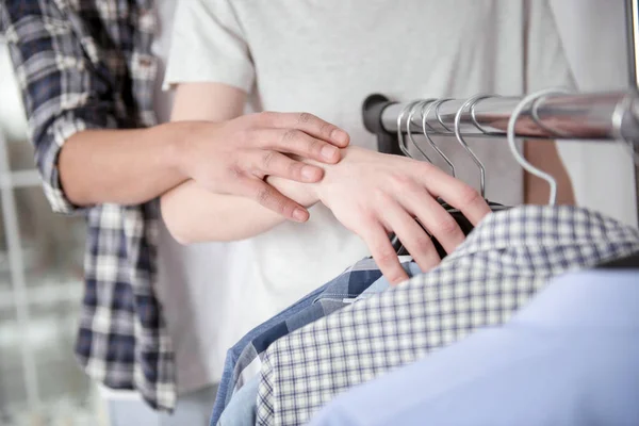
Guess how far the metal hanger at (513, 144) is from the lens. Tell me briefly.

88 cm.

